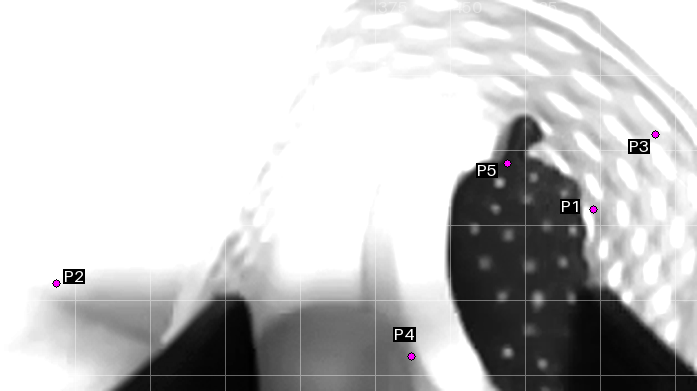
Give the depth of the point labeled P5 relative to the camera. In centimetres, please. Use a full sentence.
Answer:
The depth of the point labeled P5 is 36.0 cm.
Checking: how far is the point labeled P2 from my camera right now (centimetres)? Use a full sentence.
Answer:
In this image, the depth of the point labeled P2 is roughly 34.9 cm.
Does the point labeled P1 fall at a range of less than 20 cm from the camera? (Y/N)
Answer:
N
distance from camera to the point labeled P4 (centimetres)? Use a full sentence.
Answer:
The point labeled P4 has a depth from the camera of 34.4 cm.
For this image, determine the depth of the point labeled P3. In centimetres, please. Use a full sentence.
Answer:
In this image, the depth of the point labeled P3 is roughly 33.5 cm.
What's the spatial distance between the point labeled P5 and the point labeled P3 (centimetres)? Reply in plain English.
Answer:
Straight-line distance, the point labeled P5 to the point labeled P3: 6.4 cm.
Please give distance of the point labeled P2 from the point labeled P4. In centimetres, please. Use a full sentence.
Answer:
From the point labeled P2 to the point labeled P4 it is 15.1 cm.
